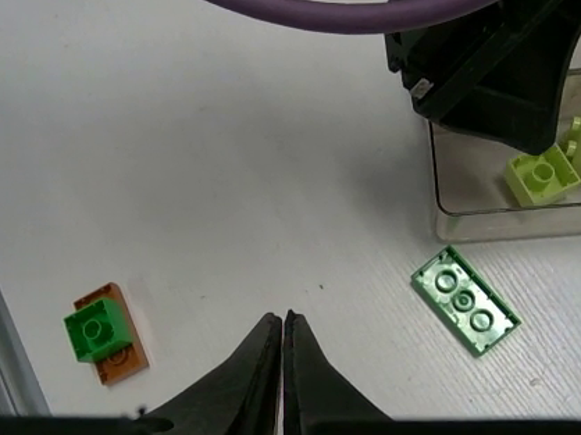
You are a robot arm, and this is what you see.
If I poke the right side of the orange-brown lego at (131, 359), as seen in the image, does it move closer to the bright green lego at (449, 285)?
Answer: no
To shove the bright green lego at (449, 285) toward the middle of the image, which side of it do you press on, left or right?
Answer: right
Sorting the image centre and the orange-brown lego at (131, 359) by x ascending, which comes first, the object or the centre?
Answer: the object
